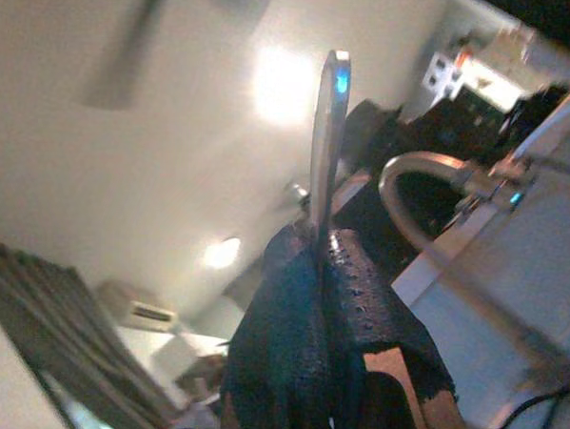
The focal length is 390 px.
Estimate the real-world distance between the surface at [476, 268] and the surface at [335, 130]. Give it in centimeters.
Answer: Approximately 53.3 cm.
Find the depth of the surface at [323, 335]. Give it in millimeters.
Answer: Maybe 64 mm.
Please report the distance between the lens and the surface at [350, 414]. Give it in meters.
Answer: 0.062 m from the camera.
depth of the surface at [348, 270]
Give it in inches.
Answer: It's roughly 3.0 in from the lens.
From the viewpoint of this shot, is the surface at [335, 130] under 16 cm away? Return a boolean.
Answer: True
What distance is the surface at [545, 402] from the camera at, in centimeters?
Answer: It's 45.8 cm away.
